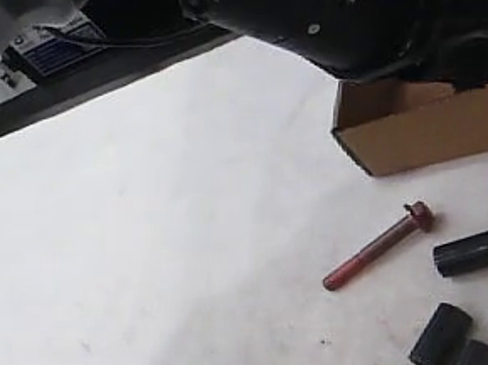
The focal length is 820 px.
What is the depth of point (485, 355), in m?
0.392
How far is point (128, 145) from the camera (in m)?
0.726
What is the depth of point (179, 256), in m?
0.603
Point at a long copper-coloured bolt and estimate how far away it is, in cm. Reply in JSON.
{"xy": [419, 217], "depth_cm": 45.8}
